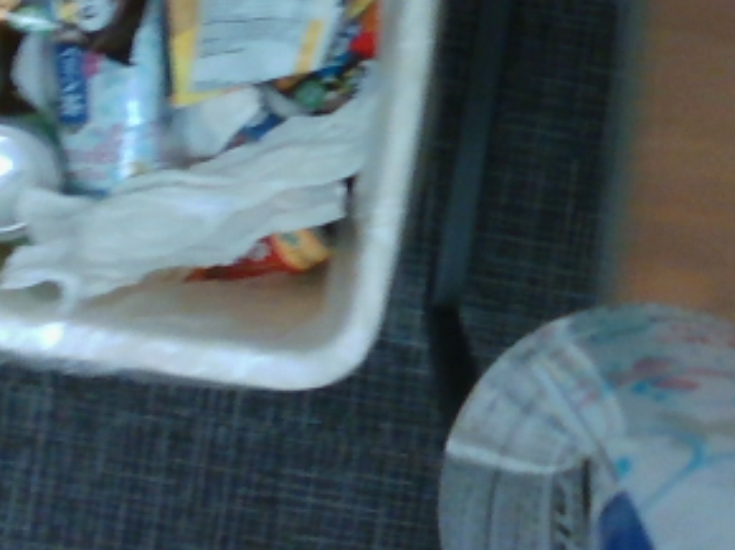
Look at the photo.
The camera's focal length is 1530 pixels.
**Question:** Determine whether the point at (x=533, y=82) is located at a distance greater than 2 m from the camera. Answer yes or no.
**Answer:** No

